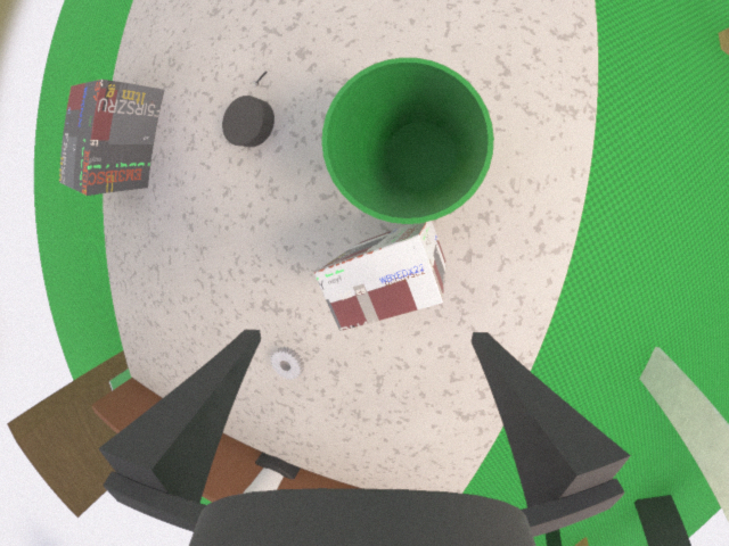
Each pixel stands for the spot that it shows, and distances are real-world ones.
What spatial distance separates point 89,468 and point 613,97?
3377mm

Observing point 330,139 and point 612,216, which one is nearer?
point 330,139

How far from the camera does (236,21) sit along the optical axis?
0.236 meters

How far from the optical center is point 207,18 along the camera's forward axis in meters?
0.241

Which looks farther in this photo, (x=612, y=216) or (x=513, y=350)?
(x=612, y=216)

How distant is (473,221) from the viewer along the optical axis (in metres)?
0.240

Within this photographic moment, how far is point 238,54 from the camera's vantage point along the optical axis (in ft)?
0.811

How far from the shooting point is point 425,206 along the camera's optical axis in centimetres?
17.6

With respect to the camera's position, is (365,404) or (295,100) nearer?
(295,100)

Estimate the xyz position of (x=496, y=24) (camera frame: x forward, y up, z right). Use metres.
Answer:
(0.184, 0.211, 0.111)

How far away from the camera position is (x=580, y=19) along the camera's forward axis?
157mm

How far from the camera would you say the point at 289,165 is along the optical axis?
26.8 cm

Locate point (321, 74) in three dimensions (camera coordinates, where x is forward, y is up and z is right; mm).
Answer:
(236, 179, -38)

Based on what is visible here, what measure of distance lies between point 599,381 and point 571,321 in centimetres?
40.8

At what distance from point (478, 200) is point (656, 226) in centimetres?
131.7

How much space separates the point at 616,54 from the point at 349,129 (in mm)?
1434

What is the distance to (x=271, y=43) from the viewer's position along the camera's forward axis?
0.237 meters
